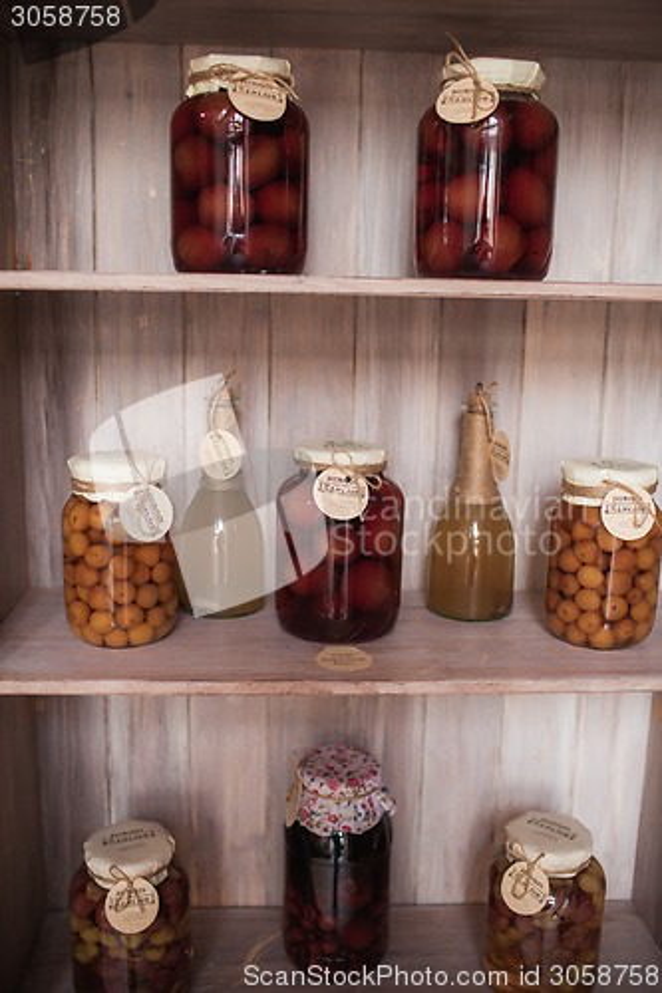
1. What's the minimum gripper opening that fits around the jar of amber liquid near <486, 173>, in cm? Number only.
11.2
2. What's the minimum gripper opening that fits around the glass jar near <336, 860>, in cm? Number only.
9.4
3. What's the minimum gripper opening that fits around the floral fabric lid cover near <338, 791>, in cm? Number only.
8.9
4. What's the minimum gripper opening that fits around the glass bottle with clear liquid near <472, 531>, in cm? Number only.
7.1
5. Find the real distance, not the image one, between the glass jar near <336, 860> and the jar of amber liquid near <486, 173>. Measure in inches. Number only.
24.8
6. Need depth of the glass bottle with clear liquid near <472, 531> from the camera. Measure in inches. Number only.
54.3
